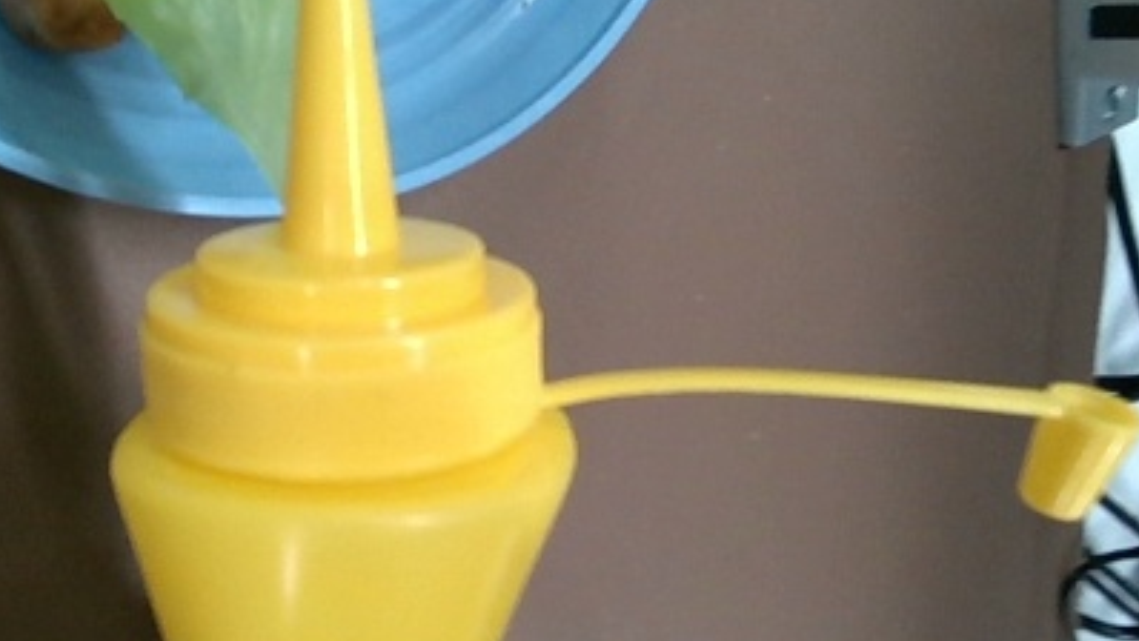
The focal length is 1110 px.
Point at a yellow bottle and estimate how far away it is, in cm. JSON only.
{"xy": [341, 467], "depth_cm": 9.0}
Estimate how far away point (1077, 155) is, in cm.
37.3
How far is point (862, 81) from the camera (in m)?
0.299
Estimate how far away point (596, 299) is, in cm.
25.9
